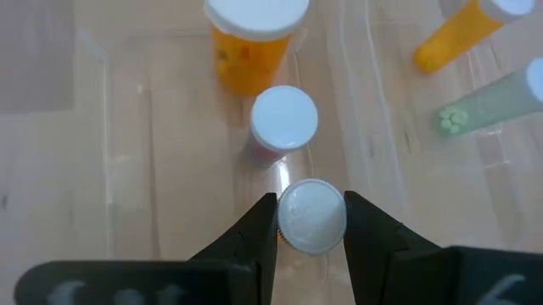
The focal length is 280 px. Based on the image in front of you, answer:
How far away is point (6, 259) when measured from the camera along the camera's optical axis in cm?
13.9

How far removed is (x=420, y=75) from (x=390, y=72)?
24 mm

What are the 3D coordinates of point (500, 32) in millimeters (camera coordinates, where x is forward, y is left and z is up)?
(219, -184, 98)

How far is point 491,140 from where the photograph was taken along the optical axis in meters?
0.198

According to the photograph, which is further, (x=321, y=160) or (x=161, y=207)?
(x=321, y=160)

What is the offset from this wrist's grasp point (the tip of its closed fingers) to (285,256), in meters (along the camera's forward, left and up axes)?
(0.051, 0.003, -0.041)

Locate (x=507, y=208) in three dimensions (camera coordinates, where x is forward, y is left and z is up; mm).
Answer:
(189, -164, -38)

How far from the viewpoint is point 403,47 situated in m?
0.202

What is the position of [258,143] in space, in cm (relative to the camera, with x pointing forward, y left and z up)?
(11.2, 0.6, 0.4)

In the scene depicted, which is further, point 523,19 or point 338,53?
point 523,19

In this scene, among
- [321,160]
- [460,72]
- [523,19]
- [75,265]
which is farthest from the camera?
[523,19]

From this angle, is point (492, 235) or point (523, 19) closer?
point (492, 235)

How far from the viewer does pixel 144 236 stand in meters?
0.151

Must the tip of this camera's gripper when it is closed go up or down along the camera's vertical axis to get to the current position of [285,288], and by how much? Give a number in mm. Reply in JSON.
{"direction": "down", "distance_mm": 59}

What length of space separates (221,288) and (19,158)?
0.168 m

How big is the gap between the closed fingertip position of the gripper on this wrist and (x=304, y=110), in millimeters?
36

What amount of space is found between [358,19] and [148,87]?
15.5 cm

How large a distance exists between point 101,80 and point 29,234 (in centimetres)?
9.2

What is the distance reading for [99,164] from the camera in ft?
0.506

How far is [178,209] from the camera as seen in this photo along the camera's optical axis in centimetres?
15.6

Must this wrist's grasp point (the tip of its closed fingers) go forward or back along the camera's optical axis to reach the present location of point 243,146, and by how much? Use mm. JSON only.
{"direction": "forward", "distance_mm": 60}

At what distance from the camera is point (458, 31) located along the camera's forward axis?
6.34 inches

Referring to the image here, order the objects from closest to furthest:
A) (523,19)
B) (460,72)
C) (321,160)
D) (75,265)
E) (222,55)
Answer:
(75,265) → (222,55) → (321,160) → (460,72) → (523,19)

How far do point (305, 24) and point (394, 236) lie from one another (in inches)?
6.63

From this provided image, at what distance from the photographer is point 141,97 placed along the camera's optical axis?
0.165 m

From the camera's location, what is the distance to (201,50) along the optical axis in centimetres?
17.7
